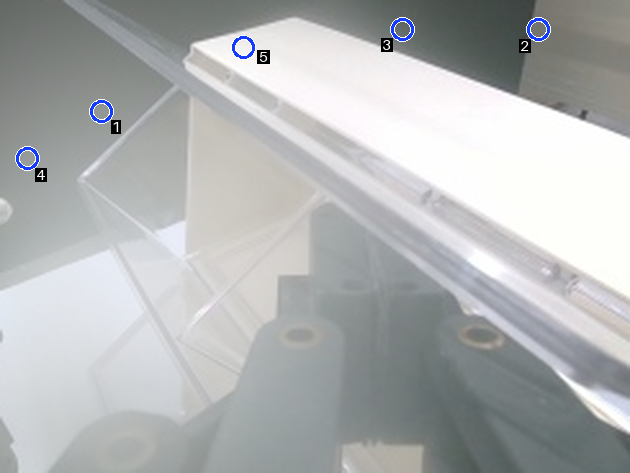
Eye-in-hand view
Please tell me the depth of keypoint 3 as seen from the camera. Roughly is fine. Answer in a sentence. The picture puts keypoint 3 at a depth of 53 inches.
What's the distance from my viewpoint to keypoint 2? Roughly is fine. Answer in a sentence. Keypoint 2 has a depth from the camera of 66 inches.
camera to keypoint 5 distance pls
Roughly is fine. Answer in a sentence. As far as I can tell, keypoint 5 is 11 inches from the camera.
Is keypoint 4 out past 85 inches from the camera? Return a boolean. false
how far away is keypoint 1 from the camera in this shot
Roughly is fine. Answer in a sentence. Relative to the camera, keypoint 1 sits at a depth of 42 inches.
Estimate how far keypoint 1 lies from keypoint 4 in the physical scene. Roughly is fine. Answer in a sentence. Between keypoint 4 and keypoint 1, the distance is 6 inches.
